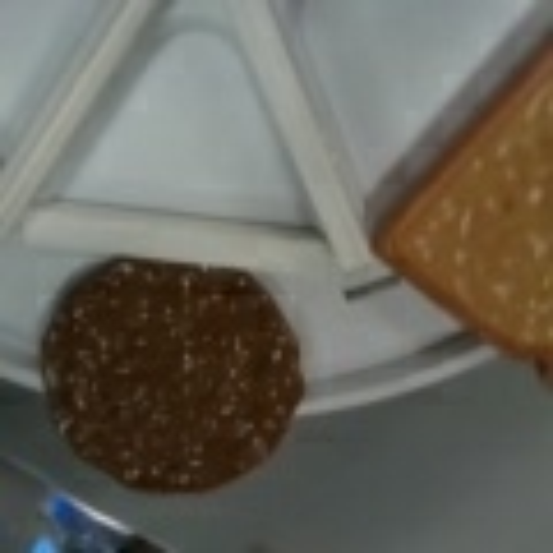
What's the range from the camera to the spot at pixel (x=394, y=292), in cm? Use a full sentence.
Relative to the camera, the spot at pixel (x=394, y=292) sits at a depth of 20 cm.
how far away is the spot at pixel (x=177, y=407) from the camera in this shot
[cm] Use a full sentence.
The spot at pixel (x=177, y=407) appears at a camera distance of 20 cm.
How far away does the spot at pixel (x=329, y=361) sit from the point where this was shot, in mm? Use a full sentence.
The spot at pixel (x=329, y=361) appears at a camera distance of 208 mm.
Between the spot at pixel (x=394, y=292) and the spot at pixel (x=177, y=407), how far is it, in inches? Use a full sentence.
The actual distance between the spot at pixel (x=177, y=407) and the spot at pixel (x=394, y=292) is close to 3 in.
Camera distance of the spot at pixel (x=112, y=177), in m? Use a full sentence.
The camera sees the spot at pixel (x=112, y=177) at a depth of 0.18 m.
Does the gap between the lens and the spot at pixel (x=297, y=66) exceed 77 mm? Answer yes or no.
Yes
